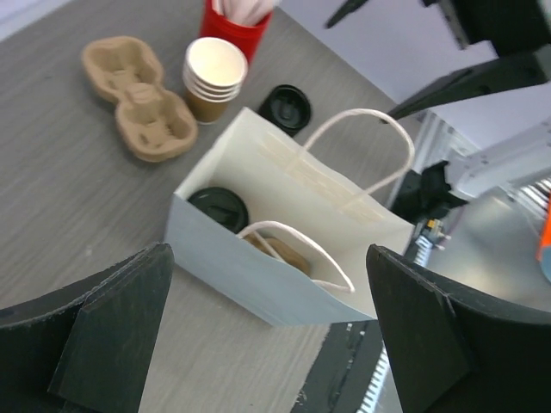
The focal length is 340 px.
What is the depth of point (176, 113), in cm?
53.6
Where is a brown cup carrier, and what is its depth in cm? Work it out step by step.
Location: (156, 120)
Edges: (107, 38), (174, 156)
Size in pixels = √((174 - 107)² + (156 - 38)²) = 136 px
Physical size ≈ 21.9 cm
Distance from the camera = focal length · physical size / size in pixels = 340 · 21.9 / 136 = 54.7 cm
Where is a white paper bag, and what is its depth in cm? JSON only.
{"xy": [286, 187], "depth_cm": 40.4}
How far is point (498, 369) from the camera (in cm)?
6.4
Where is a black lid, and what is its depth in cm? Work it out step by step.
Location: (286, 107)
Edges: (268, 94), (308, 122)
Size in pixels = √((308 - 268)² + (122 - 94)²) = 49 px
Physical size ≈ 8.7 cm
Distance from the camera = focal length · physical size / size in pixels = 340 · 8.7 / 49 = 60.4 cm
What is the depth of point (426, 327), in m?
0.09
